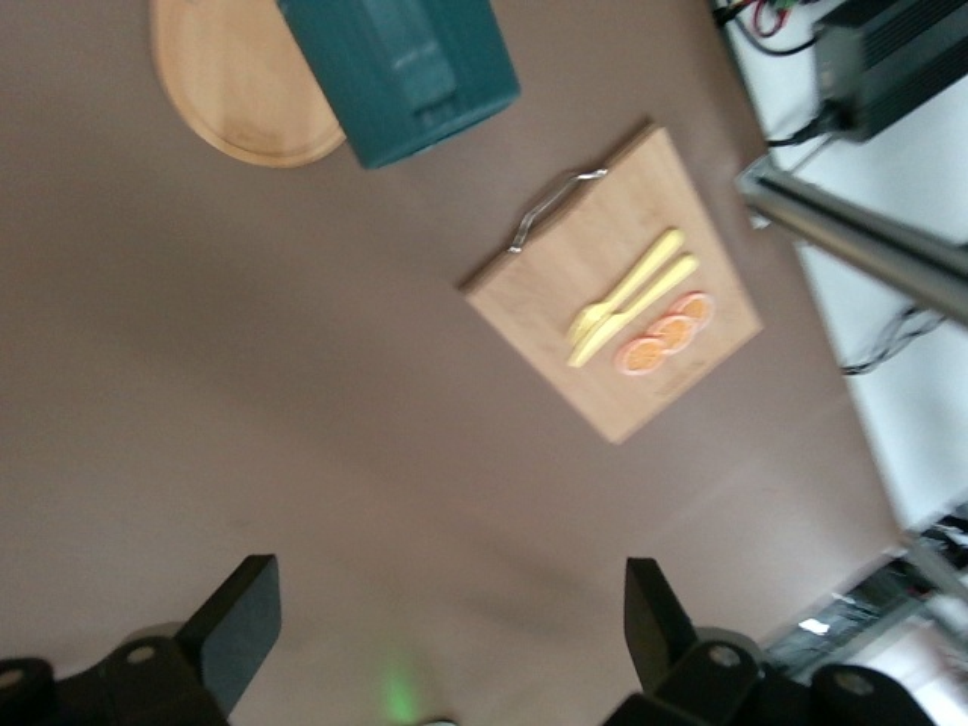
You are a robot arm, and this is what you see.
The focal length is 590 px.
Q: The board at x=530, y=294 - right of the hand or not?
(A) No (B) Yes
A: (B)
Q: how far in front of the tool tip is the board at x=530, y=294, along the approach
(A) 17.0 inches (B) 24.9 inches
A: (A)
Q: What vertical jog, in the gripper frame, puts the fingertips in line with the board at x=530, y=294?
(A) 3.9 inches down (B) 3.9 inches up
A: (B)
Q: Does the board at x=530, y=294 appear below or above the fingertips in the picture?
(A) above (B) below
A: (A)
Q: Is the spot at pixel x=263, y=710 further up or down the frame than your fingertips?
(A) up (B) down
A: (B)
